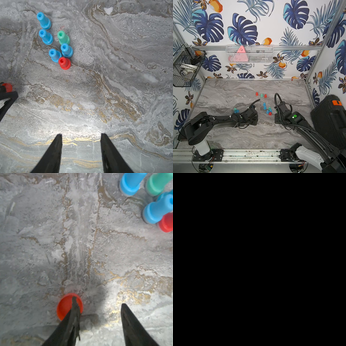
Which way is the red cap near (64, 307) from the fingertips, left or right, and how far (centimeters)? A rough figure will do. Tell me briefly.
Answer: Looks like 4 cm to the left.
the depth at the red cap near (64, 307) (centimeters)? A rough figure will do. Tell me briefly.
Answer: Somewhere near 10 cm.
